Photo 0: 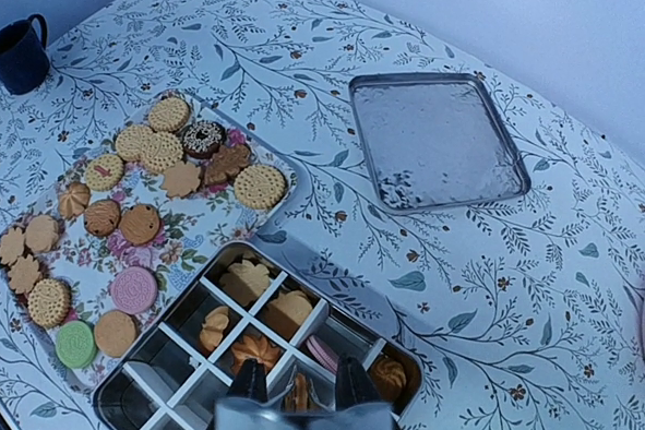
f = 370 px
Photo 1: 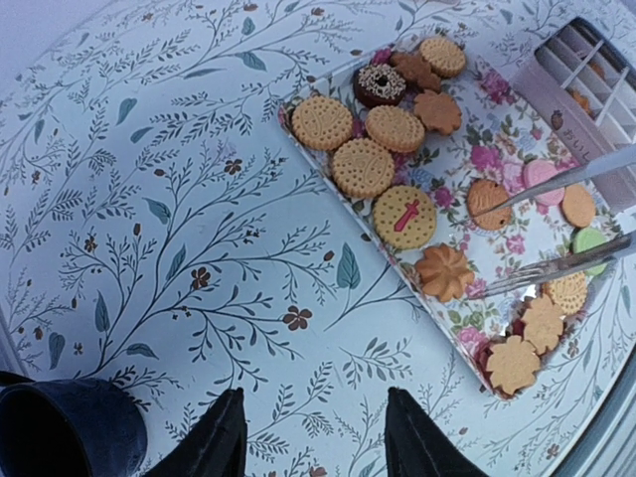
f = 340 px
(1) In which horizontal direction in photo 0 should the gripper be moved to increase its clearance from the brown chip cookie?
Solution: right
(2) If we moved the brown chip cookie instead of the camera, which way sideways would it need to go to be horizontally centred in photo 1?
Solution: left
